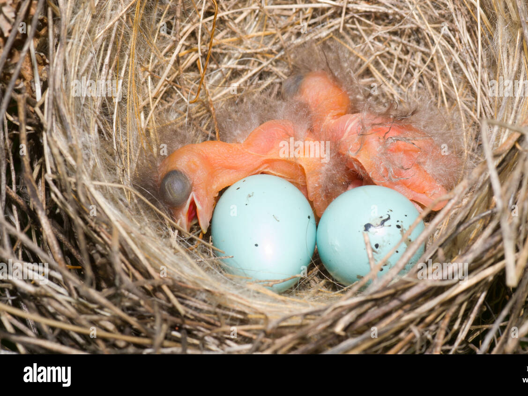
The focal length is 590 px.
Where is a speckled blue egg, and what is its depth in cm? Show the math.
Location: (265, 231)
Opposite edges: (241, 179), (289, 287)
Apparent size = √((289 - 241)² + (287 - 179)²) = 118 px
Physical size ≈ 1.8 cm
Depth = focal length × physical size / apparent size = 590 × 1.8 / 118 = 9.0 cm
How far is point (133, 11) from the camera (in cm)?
10.2
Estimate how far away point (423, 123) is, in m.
0.101
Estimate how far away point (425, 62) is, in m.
0.113
